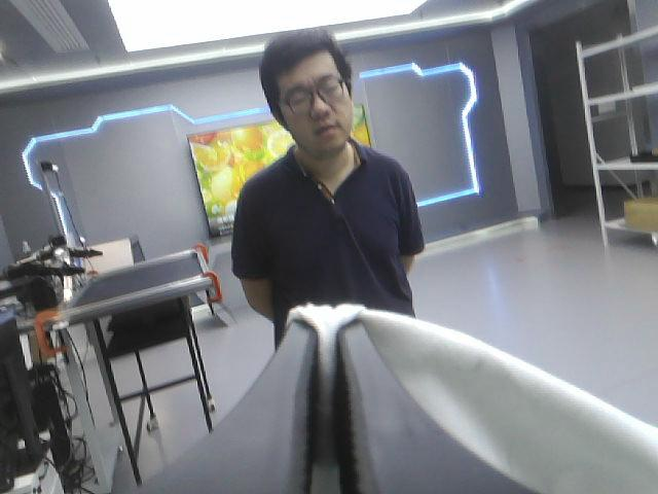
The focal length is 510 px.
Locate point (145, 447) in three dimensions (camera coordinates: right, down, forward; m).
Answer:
(-1.025, 1.290, 2.936)

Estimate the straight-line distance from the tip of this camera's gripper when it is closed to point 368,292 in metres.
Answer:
0.994

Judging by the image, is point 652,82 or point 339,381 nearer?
point 339,381

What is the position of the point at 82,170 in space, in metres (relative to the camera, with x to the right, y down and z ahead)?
(-2.367, -0.503, 5.014)

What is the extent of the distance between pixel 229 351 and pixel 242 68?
2.958 meters

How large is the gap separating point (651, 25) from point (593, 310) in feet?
9.396

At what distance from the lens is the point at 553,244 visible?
17.154ft

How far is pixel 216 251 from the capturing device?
206.98 inches

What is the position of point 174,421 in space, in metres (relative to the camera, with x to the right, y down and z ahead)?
(-0.933, 1.240, 3.179)

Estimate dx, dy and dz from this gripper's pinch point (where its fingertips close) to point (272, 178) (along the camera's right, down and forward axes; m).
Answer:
(-0.115, -0.126, 0.989)

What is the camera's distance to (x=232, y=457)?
6.6 centimetres

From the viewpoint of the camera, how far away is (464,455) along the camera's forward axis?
0.067 metres

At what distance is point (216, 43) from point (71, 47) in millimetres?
1333

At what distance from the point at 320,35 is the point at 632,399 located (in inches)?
94.31

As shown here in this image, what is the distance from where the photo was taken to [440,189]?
5.924 metres

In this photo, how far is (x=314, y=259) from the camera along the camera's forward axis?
3.546 ft

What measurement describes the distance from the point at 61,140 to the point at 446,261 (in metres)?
4.052

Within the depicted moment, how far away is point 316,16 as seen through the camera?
189.45 inches

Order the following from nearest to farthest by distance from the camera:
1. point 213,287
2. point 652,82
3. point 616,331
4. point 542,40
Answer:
point 213,287, point 616,331, point 652,82, point 542,40

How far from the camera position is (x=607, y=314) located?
341.0 centimetres

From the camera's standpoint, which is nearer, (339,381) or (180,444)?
(339,381)

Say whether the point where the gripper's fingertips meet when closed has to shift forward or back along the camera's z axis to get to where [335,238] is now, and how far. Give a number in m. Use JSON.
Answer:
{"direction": "forward", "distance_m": 0.959}

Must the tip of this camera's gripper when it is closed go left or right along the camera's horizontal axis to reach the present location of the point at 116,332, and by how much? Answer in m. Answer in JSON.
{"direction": "left", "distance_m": 1.085}

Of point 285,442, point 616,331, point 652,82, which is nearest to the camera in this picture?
point 285,442

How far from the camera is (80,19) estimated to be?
4.103 metres

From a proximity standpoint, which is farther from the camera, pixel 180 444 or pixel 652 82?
pixel 652 82

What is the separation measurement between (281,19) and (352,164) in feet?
13.221
